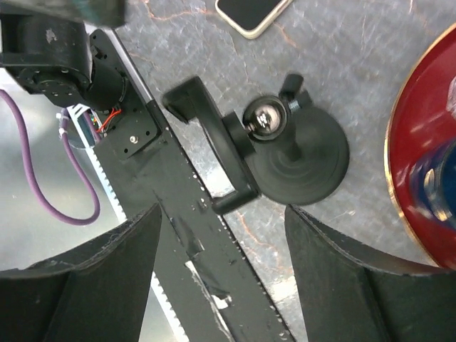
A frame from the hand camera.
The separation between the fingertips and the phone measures 28 cm.
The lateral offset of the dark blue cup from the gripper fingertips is 15 cm to the right.
